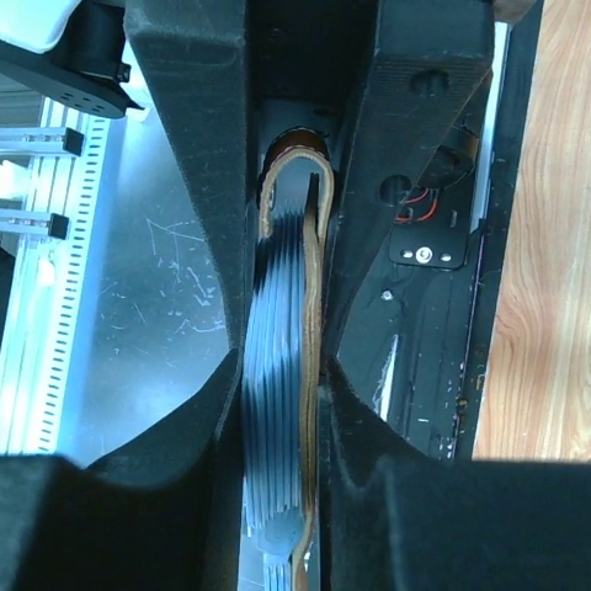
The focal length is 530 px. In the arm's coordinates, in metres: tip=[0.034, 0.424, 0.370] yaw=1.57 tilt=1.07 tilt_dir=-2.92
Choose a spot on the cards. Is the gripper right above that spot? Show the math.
Cards: at (272, 369)
Going straight down, the gripper lands at: (448, 373)
Error right in the picture ≈ 0.008 m (measured parallel to the ground, though from here the point appears left of the landing spot)
Error up in the picture ≈ -0.002 m
Picture right, in the arm's axes = (cos(yaw), sin(yaw)) = (cos(1.57), sin(1.57)) = (0.001, 1.000)
Picture up, in the arm's axes = (-sin(yaw), cos(yaw)) = (-1.000, 0.001)
Move = error right × picture right + error up × picture up = 0.008 × (0.001, 1.000) + (-0.002) × (-1.000, 0.001) = (0.002, 0.008) m
Goal = tip + move = (0.034, 0.424) + (0.002, 0.008) = (0.036, 0.432) m
Distance to move = √(0.002² + 0.008²) = 0.008 m
Lined up (within 0.02 m)? 0.008 < 0.02, so yes
